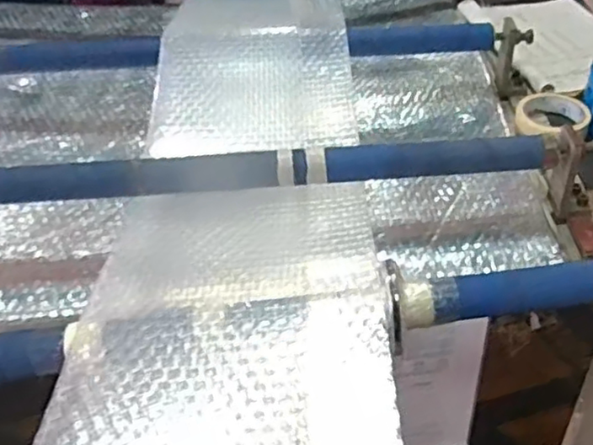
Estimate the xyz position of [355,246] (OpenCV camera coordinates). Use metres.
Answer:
(0.063, 0.025, 0.658)

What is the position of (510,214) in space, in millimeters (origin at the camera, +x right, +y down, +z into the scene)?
(234, -9, 680)

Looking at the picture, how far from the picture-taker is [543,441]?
0.863m

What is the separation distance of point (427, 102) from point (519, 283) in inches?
17.03

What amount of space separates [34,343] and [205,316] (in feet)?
0.439

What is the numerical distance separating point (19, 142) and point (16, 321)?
0.996ft

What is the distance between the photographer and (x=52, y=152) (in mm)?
860

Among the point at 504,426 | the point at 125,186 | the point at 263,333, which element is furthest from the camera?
the point at 504,426

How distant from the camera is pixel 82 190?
672mm

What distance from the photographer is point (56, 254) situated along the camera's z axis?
28.44 inches

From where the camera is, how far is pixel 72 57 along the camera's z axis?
104.9cm

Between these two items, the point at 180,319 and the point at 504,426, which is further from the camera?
the point at 504,426

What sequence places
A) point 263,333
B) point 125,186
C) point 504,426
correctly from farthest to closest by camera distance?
point 504,426 > point 125,186 > point 263,333

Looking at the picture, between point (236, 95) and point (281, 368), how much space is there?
404mm

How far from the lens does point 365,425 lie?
40.6cm

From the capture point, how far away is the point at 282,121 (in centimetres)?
72.7

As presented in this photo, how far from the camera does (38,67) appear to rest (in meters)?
1.032

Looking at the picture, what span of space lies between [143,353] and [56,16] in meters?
0.849

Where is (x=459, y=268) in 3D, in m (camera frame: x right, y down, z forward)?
(0.168, 0.047, 0.641)

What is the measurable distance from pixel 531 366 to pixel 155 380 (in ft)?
1.525

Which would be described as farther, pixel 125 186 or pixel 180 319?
pixel 125 186

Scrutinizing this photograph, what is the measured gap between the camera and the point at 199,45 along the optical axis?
33.18 inches
